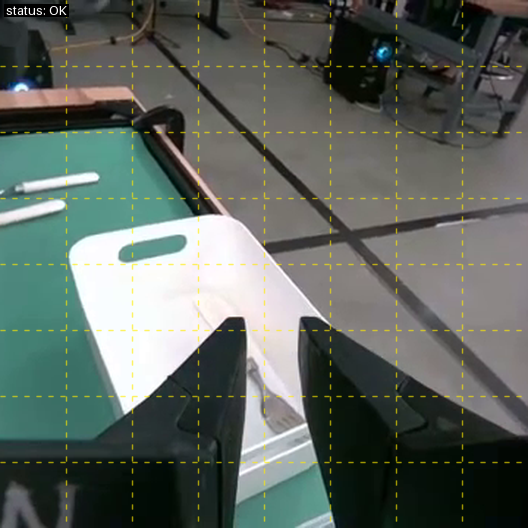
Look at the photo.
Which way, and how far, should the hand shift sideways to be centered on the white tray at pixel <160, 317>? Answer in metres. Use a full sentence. With respect to the gripper tips, the lateral displacement of the white tray at pixel <160, 317> is 0.075 m left.
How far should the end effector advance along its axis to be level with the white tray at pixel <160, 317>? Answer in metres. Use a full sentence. Ignoring sideways offset, the white tray at pixel <160, 317> is ahead of the fingertips along the gripper's pointing direction by 0.265 m.
